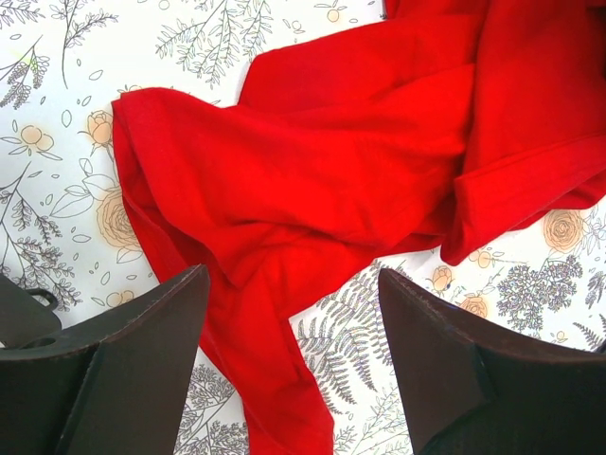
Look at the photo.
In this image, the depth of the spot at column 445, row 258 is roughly 22.6 cm.
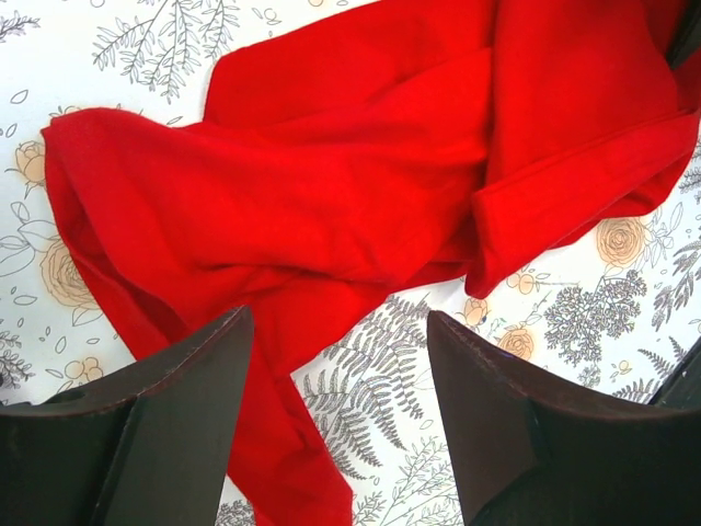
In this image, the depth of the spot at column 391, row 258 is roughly 20.8 cm.
